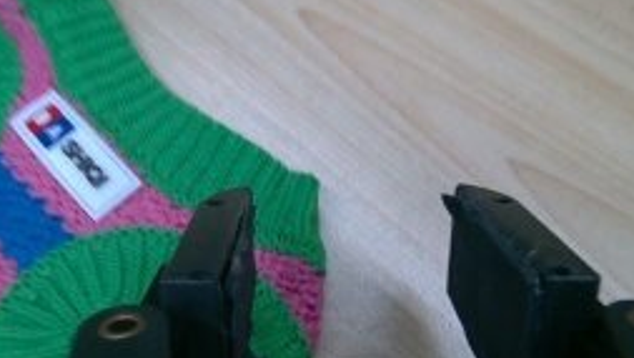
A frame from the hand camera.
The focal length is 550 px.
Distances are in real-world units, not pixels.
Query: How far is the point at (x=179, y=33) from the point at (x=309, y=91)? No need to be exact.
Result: Somewhere around 4 centimeters.
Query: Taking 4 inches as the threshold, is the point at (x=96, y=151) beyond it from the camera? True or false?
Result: true
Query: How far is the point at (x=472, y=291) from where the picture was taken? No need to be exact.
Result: The depth is 9 centimeters.
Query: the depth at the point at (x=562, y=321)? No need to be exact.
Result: Estimated at 7 centimeters.
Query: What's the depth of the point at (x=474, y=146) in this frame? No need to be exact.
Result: The depth is 14 centimeters.
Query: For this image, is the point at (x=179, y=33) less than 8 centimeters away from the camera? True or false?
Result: false
